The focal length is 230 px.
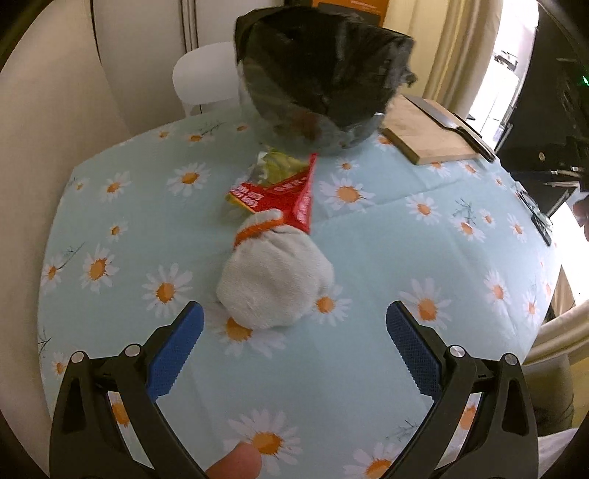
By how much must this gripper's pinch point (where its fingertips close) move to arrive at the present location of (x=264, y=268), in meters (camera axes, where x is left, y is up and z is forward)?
(0.020, 0.016, 0.020)

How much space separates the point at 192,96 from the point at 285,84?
807mm

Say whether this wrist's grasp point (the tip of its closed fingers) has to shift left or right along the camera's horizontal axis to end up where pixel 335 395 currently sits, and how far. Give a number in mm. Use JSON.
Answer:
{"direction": "right", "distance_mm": 33}

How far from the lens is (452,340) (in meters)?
0.166

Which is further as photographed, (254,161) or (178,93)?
(178,93)

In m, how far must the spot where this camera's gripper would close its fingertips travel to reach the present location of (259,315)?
0.035

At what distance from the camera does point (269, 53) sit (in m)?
0.160

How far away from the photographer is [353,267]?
0.205 meters

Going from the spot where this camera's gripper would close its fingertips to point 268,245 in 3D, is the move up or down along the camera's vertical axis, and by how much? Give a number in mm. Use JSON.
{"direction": "up", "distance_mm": 31}

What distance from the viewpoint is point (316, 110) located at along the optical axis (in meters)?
0.215

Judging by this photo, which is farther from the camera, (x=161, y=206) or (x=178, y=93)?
(x=178, y=93)

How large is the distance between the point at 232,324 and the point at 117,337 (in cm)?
11.8

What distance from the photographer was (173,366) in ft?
0.237

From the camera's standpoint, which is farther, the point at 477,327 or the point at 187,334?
the point at 477,327

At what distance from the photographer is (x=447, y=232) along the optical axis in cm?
23.8

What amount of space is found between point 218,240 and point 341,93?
7.60 inches

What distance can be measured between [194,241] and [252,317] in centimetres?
10.6

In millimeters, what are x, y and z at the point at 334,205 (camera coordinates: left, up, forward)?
(-44, 37, 244)

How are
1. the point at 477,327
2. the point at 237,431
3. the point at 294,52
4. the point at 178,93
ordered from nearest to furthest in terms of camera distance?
the point at 237,431, the point at 294,52, the point at 477,327, the point at 178,93

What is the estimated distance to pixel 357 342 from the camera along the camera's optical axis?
0.168 m

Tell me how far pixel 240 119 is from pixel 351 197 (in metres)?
0.239

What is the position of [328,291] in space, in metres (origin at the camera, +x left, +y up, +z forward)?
(-0.030, -0.044, 0.192)

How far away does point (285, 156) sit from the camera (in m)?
0.256

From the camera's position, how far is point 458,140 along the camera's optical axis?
0.359m

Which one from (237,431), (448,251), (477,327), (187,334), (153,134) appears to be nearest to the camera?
(187,334)

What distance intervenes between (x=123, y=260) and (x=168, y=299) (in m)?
0.077

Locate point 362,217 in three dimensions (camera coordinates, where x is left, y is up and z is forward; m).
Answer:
(-0.074, 0.024, 0.239)
